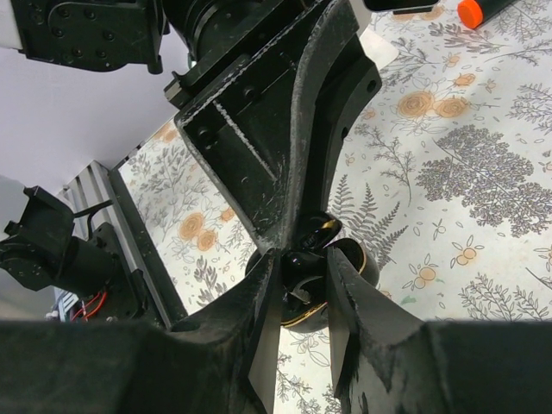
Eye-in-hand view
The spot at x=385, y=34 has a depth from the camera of 491 mm.
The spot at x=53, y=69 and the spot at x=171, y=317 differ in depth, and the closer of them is the spot at x=171, y=317.
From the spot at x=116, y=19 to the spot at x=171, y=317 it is 303 mm.
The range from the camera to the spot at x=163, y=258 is 477 mm.
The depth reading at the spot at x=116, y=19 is 220 mm.
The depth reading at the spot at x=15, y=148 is 664 mm.
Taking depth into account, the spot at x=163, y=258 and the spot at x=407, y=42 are 409 mm apart.
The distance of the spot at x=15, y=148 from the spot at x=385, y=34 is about 625 mm.
